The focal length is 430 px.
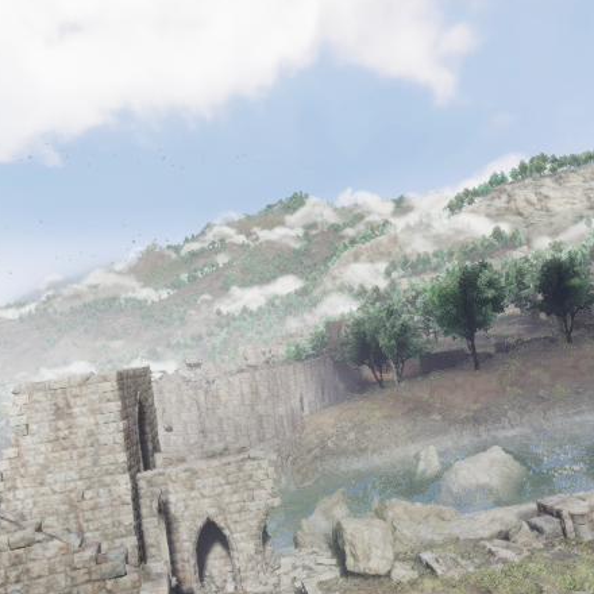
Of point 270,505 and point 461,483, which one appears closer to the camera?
point 270,505

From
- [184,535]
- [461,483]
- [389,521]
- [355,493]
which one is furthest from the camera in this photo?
[355,493]

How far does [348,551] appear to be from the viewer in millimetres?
16145

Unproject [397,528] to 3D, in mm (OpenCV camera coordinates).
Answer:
(4671, 11033, 20126)

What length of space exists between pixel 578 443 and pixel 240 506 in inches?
1184

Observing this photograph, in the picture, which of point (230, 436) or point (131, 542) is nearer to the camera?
point (131, 542)

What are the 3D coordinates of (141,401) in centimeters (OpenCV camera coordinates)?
(-767, 524, 2043)

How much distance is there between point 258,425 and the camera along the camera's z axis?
148 feet

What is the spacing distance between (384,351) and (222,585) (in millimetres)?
40906

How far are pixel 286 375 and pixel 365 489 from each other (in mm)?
16004

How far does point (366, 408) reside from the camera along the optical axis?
47766mm

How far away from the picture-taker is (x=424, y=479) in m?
33.3

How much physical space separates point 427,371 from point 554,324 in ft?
90.5

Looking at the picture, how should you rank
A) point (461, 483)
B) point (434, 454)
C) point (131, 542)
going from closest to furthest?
point (131, 542) < point (461, 483) < point (434, 454)

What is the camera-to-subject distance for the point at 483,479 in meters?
29.5

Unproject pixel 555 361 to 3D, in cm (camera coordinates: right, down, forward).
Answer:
(2672, 703, 4644)

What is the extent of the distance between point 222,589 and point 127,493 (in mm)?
6538

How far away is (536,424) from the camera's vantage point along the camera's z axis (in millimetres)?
39299

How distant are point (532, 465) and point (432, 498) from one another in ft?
26.2

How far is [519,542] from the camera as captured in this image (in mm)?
16207

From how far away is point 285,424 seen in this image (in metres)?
43.7

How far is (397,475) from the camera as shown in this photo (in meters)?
34.8

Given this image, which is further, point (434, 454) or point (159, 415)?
point (159, 415)
